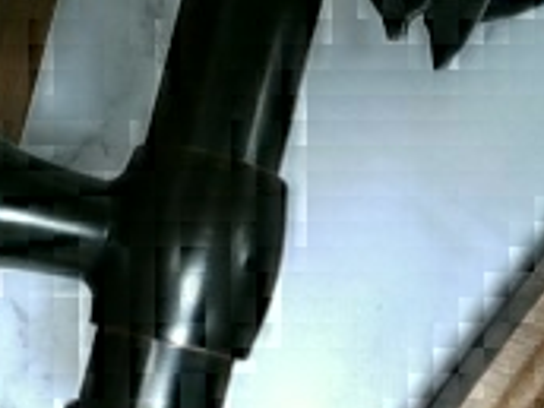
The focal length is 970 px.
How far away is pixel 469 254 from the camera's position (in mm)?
223

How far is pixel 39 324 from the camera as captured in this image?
20.8 cm

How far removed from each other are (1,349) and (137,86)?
0.065 meters

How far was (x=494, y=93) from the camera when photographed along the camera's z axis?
229mm

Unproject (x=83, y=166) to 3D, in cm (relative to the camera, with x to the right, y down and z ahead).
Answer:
(-4.2, -0.8, 21.4)

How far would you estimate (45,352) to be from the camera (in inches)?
8.21

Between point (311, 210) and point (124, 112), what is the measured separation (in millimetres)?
47

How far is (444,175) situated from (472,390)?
4.9cm

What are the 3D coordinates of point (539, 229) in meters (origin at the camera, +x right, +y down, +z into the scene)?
(0.061, 0.006, 0.225)

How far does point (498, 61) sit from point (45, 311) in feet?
0.387

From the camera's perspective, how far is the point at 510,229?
0.225m

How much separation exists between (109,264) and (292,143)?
4.31 inches

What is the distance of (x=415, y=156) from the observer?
226mm

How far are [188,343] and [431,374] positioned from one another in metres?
0.116

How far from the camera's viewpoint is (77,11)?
0.218 metres

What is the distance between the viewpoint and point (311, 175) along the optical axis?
8.77 inches

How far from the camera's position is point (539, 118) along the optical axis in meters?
0.228

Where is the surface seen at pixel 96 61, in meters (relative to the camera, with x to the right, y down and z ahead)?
(-0.039, -0.032, 0.217)
